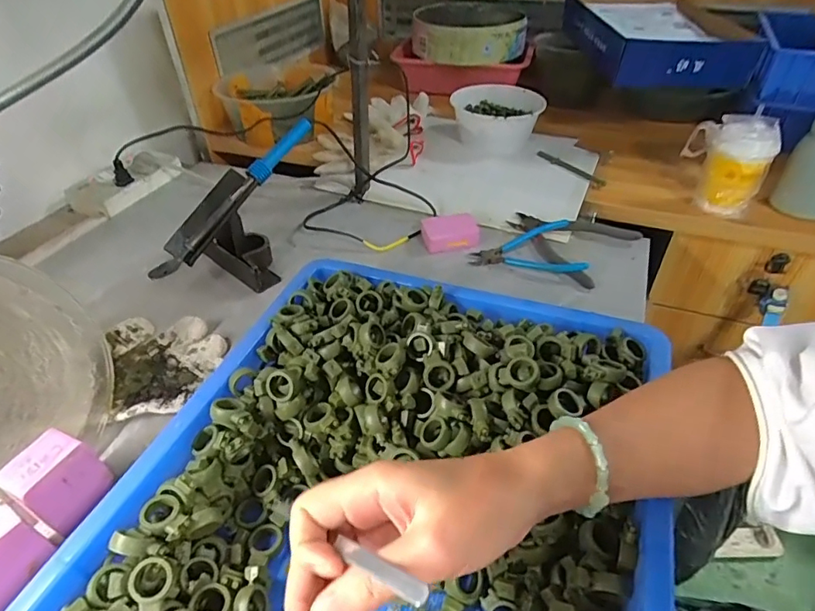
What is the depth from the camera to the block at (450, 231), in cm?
71.6
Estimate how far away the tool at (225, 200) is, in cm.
66.1
